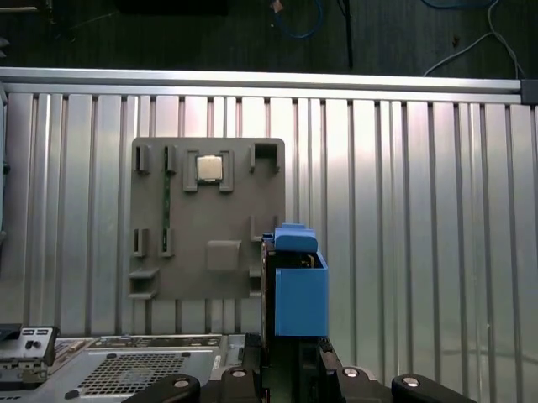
- width of the grey fixture?
- 20.1 centimetres
- From the camera, how far is the grey fixture?
- 30.7 centimetres
- If I'm looking through this camera, how far away is the disk?
- 12.5 centimetres
